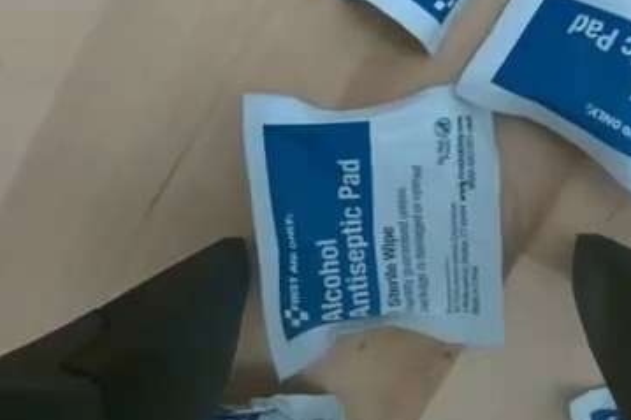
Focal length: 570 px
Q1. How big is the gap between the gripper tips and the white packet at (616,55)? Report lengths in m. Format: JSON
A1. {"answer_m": 0.051}

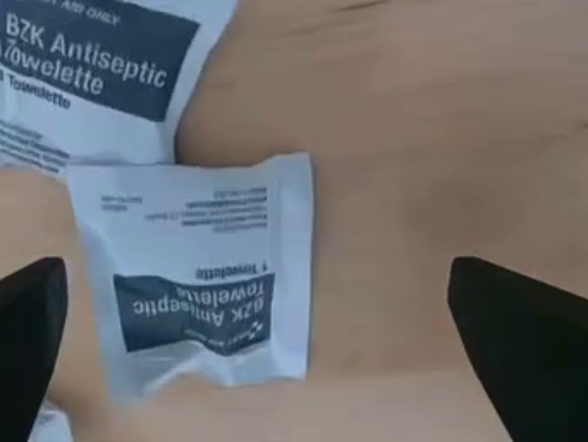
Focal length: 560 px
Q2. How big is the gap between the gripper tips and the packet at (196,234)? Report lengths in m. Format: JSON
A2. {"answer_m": 0.018}

